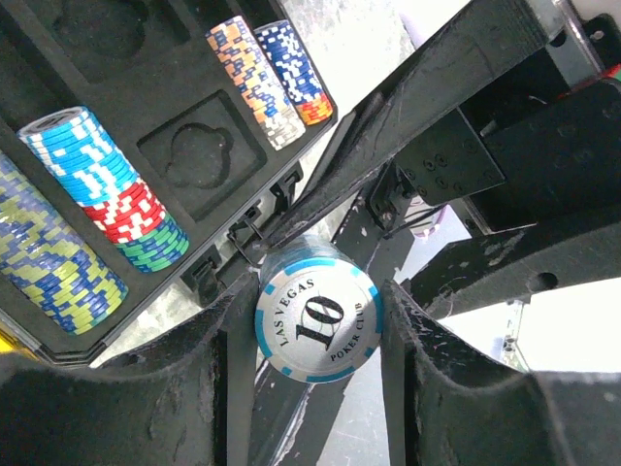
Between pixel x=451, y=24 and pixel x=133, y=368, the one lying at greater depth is pixel x=451, y=24.
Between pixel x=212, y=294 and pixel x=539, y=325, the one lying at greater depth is pixel x=539, y=325.
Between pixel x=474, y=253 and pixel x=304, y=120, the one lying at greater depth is pixel x=304, y=120.
